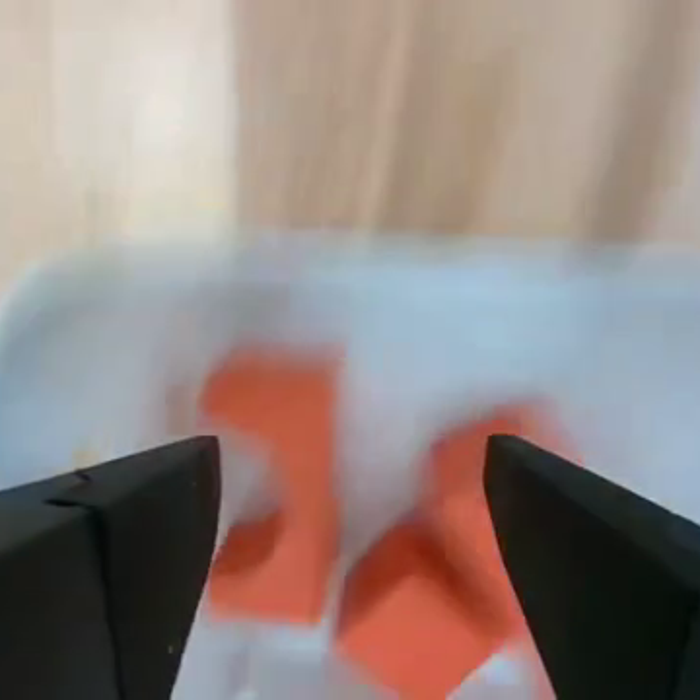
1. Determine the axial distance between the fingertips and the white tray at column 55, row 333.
Approximately 2.7 in.
